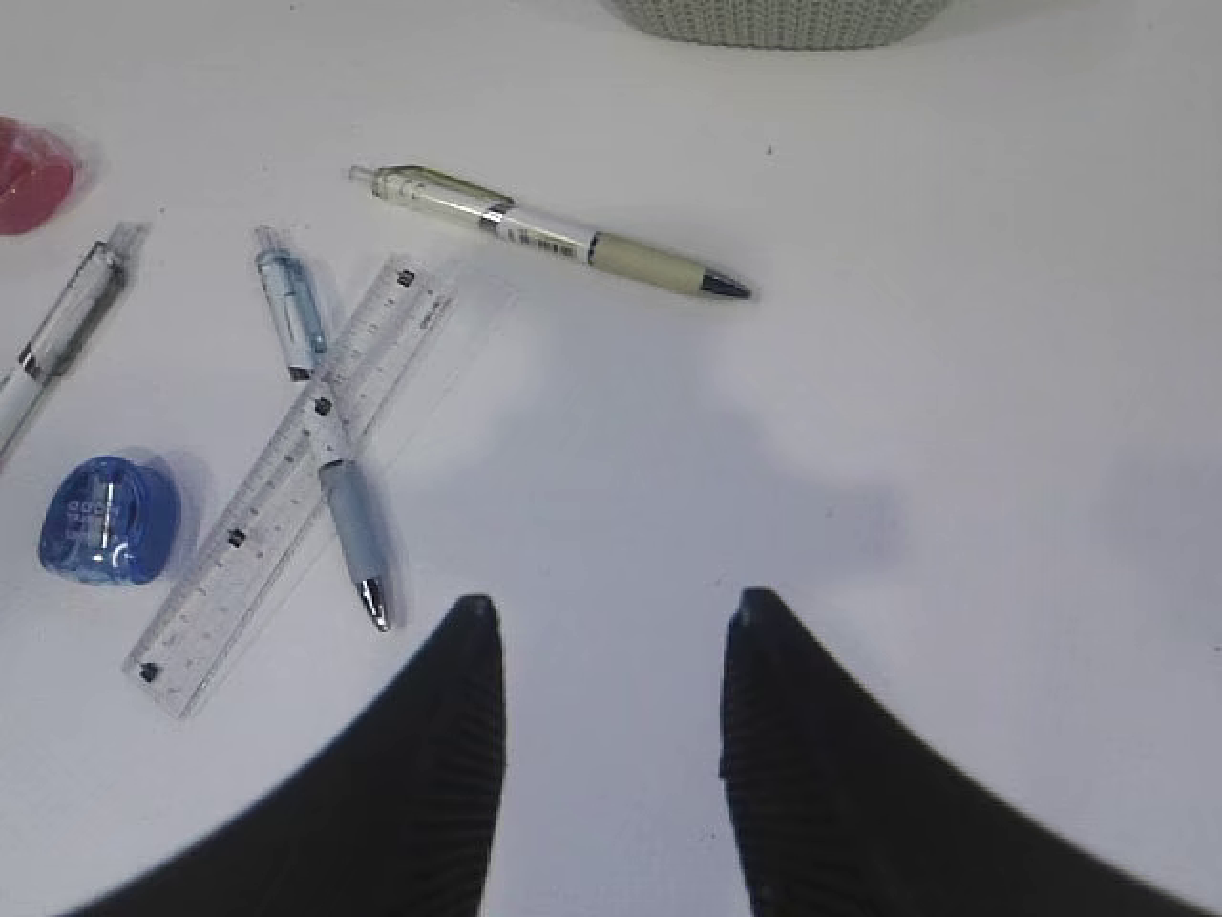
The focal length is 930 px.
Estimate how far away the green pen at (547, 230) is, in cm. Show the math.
Physical span ≈ 15.2 cm
Opposite edges: (353, 166), (751, 299)
Apparent span = √((751 - 353)² + (299 - 166)²) = 420 px
Distance from the camera = focal length × physical span / apparent span = 930 × 15.2 / 420 = 33.7 cm
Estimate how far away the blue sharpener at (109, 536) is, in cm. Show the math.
Physical span ≈ 4.0 cm
Opposite edges: (102, 583), (122, 457)
Apparent span = √((122 - 102)² + (583 - 457)²) = 128 px
Distance from the camera = focal length × physical span / apparent span = 930 × 4.0 / 128 = 29.1 cm
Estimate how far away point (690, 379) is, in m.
0.302
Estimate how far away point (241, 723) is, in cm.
29.1
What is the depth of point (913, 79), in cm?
32.2
